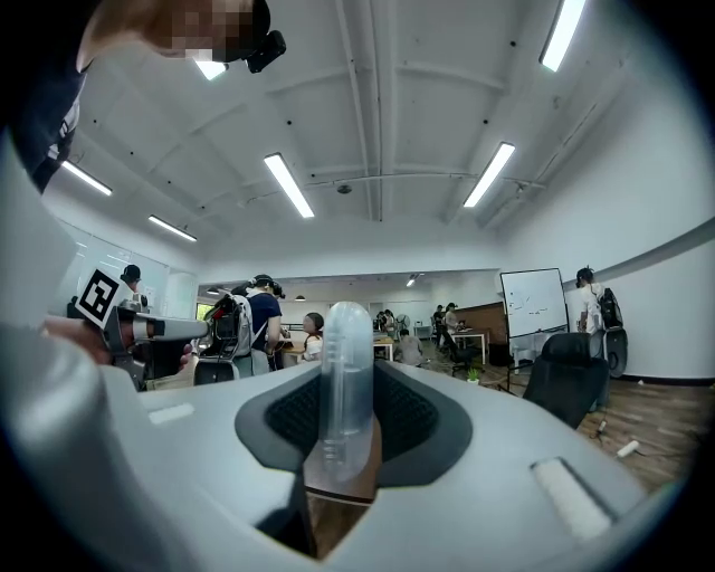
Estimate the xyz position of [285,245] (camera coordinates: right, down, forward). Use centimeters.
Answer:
(-175.5, -87.8, 382.6)

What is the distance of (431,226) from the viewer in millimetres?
3492

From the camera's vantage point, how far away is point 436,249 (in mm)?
3369

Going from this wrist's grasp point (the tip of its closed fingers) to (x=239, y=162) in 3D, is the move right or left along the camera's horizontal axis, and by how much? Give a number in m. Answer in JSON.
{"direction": "left", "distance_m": 1.994}

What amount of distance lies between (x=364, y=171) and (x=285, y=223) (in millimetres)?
2435

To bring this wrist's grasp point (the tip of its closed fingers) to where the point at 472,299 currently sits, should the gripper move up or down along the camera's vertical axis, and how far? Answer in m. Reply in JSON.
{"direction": "down", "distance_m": 0.502}

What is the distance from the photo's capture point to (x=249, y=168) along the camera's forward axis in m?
2.290

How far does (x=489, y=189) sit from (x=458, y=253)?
1420 mm

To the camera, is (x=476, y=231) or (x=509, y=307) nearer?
(x=509, y=307)

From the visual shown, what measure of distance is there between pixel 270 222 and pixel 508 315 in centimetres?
518.3

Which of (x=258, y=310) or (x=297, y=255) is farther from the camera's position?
(x=297, y=255)

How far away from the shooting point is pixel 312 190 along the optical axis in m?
2.917

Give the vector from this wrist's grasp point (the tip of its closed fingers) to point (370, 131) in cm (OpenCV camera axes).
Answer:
(16.5, -204.0, 168.1)

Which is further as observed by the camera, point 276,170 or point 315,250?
point 315,250

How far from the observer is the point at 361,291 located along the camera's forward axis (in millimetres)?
5693

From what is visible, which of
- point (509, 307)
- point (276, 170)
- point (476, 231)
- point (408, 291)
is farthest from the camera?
point (408, 291)

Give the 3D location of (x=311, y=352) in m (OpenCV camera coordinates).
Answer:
(-0.481, 0.723, 1.611)

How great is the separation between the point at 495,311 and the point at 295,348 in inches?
180.25

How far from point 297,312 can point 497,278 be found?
607.1cm

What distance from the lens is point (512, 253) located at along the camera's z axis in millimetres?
2779

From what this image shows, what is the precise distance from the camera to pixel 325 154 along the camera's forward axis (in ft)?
7.165

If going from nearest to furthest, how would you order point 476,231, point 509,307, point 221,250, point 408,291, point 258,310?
1. point 258,310
2. point 509,307
3. point 476,231
4. point 221,250
5. point 408,291

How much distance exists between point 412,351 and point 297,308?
14.095 ft

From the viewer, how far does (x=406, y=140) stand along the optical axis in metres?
1.858

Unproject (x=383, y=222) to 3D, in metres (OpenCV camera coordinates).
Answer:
(0.569, -1.321, 3.646)

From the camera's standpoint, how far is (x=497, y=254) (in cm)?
313.5

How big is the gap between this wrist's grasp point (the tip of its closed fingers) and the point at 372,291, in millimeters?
5593
